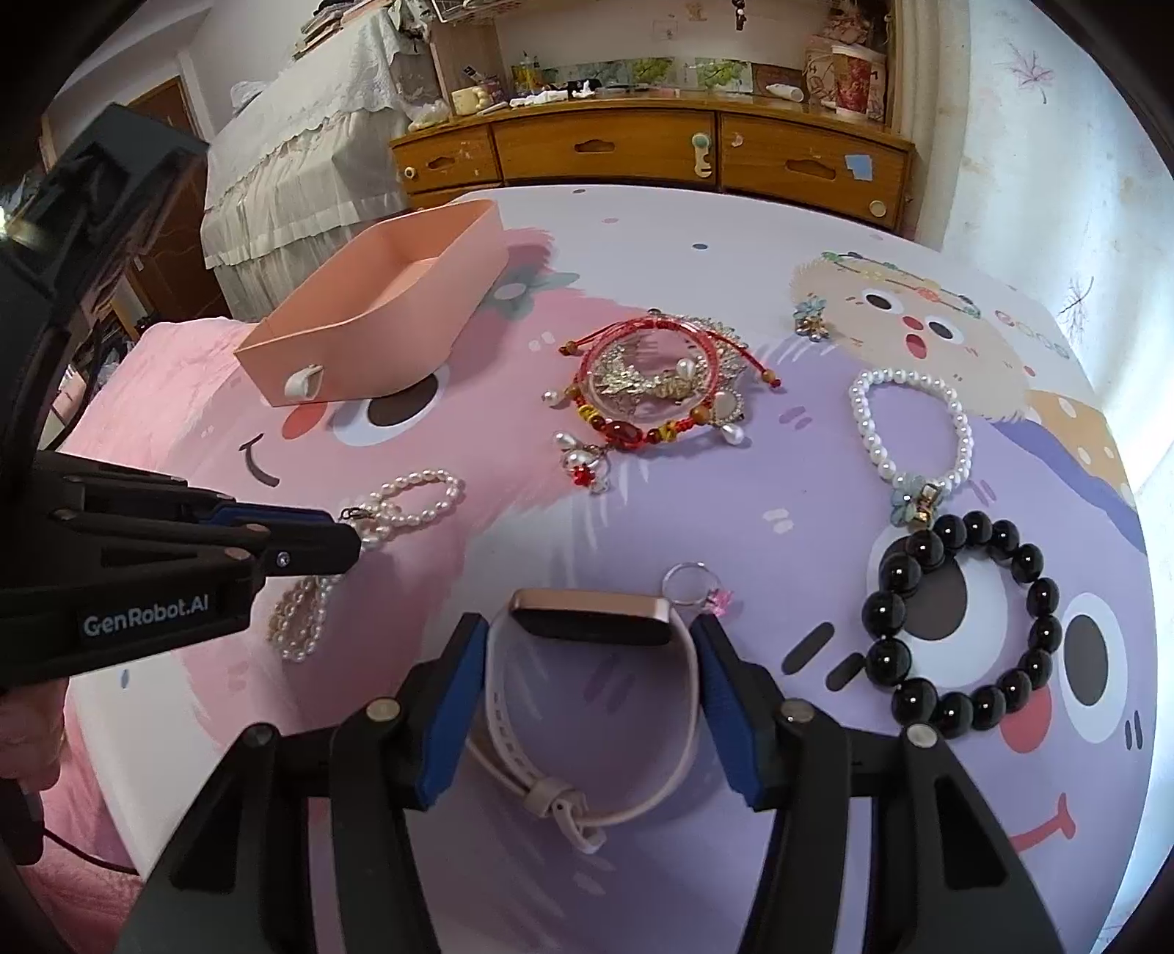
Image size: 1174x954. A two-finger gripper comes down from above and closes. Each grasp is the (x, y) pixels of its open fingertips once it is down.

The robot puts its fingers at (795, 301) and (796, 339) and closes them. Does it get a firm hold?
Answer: Yes

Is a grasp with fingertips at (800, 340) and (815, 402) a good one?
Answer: No

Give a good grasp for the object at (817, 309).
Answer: [[788, 298], [840, 348]]

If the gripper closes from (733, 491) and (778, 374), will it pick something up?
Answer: No

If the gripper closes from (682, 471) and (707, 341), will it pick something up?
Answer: Yes

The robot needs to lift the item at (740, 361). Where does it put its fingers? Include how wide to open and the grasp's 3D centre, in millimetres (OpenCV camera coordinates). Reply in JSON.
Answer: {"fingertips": [[633, 471], [677, 336]], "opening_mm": 85, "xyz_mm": [29, -47, 182]}

